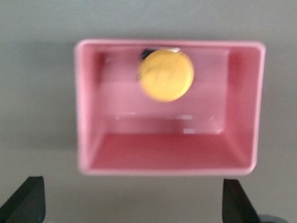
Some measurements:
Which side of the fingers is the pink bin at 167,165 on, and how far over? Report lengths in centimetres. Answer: Right 2.1cm.
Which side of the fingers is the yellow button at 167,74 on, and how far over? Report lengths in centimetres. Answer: Right 1.9cm.
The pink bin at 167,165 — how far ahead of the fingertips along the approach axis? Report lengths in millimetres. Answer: 93mm.
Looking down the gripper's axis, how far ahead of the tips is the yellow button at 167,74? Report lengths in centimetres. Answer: 6.7cm.
